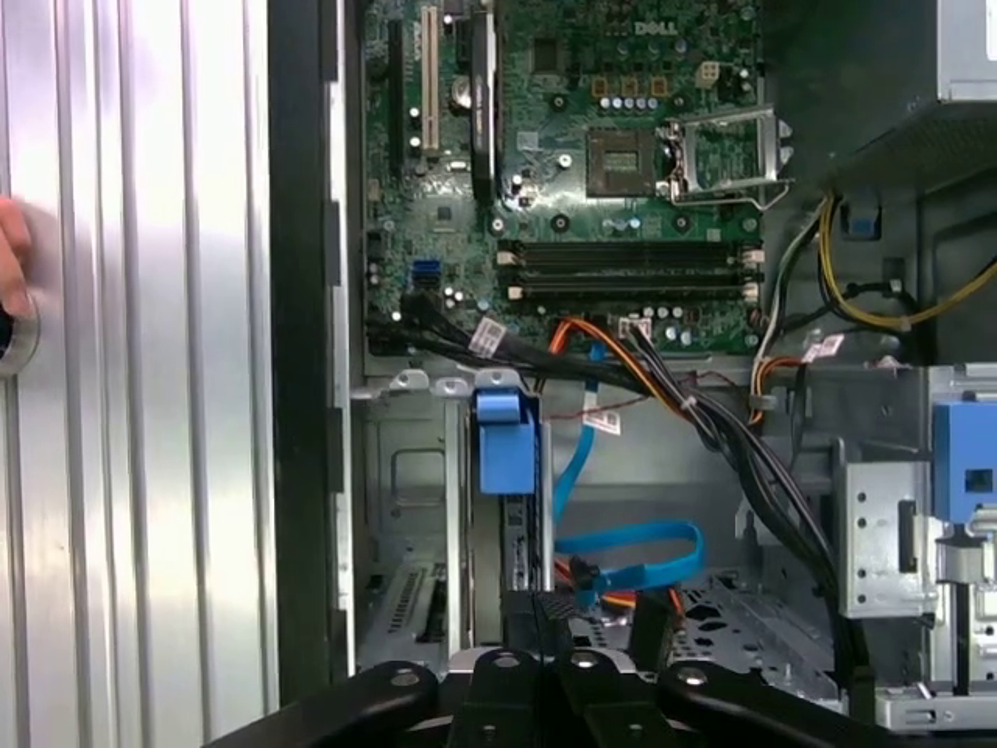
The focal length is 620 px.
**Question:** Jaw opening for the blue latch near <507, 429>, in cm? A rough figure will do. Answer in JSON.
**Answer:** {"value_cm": 2}

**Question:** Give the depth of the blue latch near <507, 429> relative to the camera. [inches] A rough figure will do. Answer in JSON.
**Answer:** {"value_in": 9}

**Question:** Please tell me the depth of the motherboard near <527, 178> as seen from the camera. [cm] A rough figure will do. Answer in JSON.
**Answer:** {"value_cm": 38}

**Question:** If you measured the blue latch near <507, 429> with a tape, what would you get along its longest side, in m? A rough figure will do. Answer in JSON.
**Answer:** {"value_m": 0.04}

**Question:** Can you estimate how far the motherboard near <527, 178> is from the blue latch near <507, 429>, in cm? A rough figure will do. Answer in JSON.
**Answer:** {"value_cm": 20}

